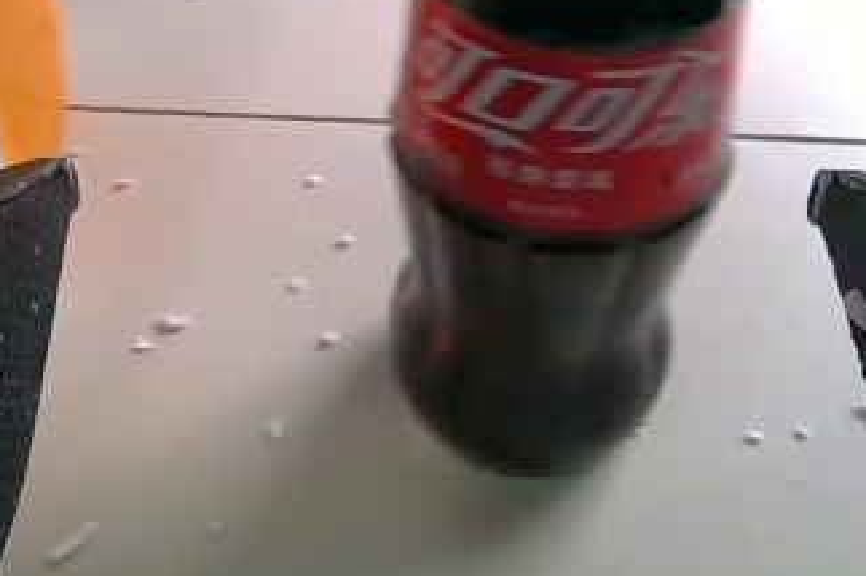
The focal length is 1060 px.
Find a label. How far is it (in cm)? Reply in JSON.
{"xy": [540, 137], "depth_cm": 15.3}
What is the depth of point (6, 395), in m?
0.082
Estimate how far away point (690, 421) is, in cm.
21.4
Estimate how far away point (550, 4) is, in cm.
14.2
